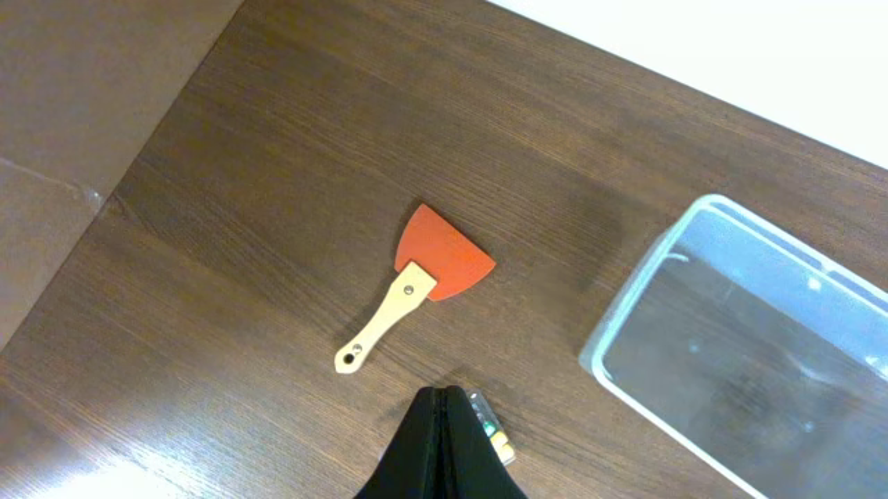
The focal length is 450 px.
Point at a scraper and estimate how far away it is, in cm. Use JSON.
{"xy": [441, 264], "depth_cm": 45.8}
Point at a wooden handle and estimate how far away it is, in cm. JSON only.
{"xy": [414, 283], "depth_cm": 45.0}
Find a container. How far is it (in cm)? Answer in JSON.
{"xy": [738, 344], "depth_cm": 43.9}
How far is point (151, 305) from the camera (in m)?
0.48
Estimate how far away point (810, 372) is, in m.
0.43
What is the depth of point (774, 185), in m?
0.47
